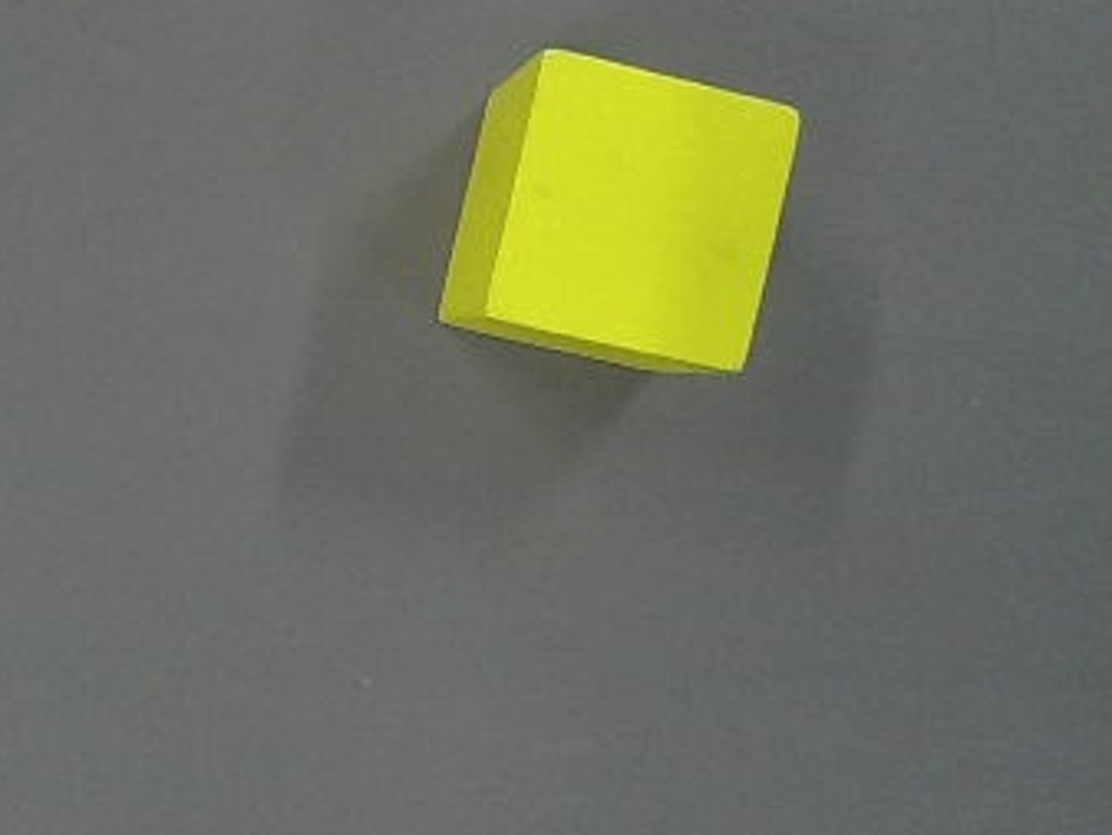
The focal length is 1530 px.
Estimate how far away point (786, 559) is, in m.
0.333
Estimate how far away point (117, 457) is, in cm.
31.6
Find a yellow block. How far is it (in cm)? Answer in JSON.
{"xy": [625, 193], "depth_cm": 27.3}
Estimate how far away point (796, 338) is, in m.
0.330
